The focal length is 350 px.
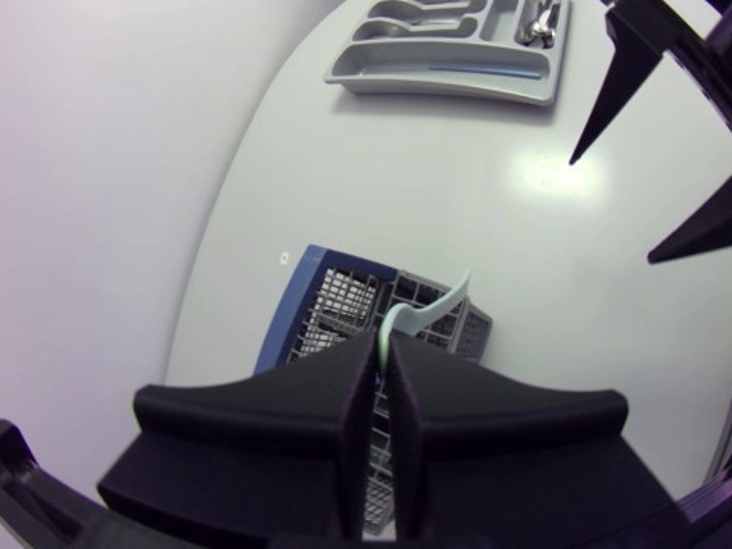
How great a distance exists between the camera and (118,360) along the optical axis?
0.553 m

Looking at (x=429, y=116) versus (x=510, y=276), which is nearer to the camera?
(x=510, y=276)

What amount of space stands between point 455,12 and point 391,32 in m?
0.120

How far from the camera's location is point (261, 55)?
670 mm

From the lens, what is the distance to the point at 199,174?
2.101ft

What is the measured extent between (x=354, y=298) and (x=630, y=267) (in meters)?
0.277

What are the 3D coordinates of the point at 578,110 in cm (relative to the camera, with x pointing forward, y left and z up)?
(33.2, -26.2, 19.8)

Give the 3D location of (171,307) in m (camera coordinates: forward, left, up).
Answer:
(0.648, 0.411, -0.075)

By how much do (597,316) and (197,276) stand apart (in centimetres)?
67.0

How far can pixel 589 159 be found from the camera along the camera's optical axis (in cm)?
31.7

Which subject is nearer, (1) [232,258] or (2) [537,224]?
(2) [537,224]

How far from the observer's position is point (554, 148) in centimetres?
34.3

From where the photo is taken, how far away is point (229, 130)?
0.668 metres

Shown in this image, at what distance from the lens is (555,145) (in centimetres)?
34.2

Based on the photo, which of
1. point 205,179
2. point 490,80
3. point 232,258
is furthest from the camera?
point 205,179

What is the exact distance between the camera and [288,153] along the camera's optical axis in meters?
0.580

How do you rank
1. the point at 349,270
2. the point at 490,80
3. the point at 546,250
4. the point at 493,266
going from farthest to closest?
1. the point at 490,80
2. the point at 493,266
3. the point at 546,250
4. the point at 349,270

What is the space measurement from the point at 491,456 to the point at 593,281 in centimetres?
33.0

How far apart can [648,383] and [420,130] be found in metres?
0.423

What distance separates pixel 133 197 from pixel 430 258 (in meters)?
0.545

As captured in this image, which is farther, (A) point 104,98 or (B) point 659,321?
(A) point 104,98

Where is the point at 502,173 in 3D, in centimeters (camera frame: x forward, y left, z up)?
(37.1, -16.0, 11.8)

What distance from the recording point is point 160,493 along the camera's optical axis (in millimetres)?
30
